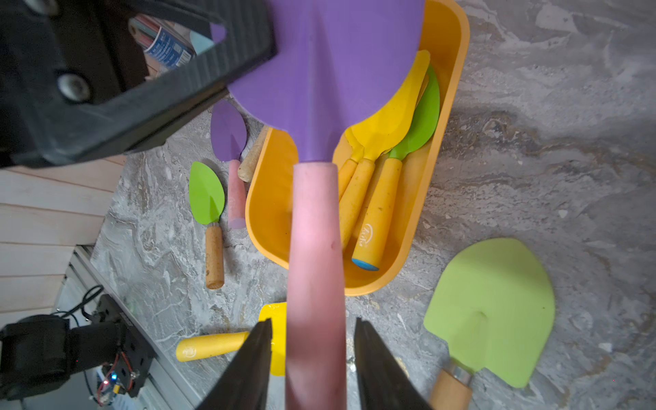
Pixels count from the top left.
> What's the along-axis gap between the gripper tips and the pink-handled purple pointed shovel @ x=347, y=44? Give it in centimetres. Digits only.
3.6
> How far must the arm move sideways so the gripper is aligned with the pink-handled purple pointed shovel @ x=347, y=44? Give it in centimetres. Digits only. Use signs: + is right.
+1.1
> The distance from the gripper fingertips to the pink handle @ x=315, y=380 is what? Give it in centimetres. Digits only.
2.3
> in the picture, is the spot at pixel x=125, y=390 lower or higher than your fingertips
lower
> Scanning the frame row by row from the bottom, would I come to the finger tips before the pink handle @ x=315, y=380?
no
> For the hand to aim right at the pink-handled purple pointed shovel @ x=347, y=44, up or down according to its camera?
up
